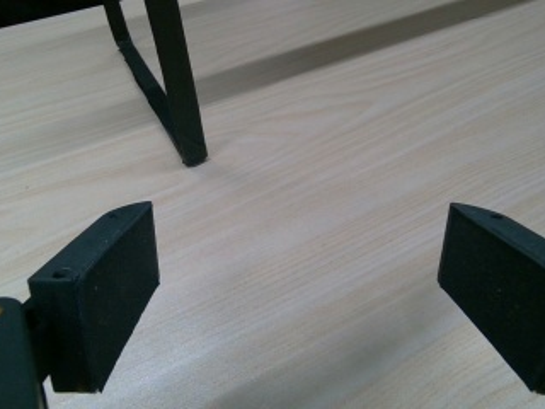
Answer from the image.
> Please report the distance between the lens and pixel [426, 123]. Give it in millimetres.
Somewhere near 170 millimetres.
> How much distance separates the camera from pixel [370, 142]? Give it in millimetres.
The camera is 163 millimetres from pixel [370, 142].
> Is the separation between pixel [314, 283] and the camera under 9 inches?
yes
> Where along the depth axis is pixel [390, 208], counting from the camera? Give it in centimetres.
About 13.4 centimetres.
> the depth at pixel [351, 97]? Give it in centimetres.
19.2 centimetres or so.
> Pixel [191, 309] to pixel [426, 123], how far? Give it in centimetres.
I'd say 13.1 centimetres.
